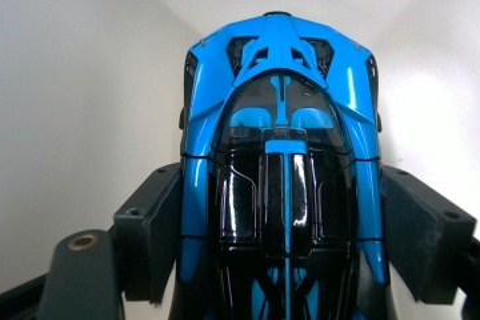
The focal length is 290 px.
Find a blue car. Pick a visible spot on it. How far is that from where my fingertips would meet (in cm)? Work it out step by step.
Where the fingertips would meet: pixel (271, 176), depth ~ 11.2 cm
Blue car: pixel (279, 124), depth ~ 8.6 cm
Ahead = object depth - fingertip depth = 8.6 - 11.2 = -2.6 cm
Right of the fingertips ~ 0.0 cm
Down from the fingertips ~ -1.7 cm
Straight-line distance = sqrt(ahead**2 + right**2 + down**2) = sqrt((-2.6)**2 + 0.0**2 + (-1.7)**2) = 3.1 cm
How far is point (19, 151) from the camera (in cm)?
23.2
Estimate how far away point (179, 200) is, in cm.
8.5
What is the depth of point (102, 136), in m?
0.222
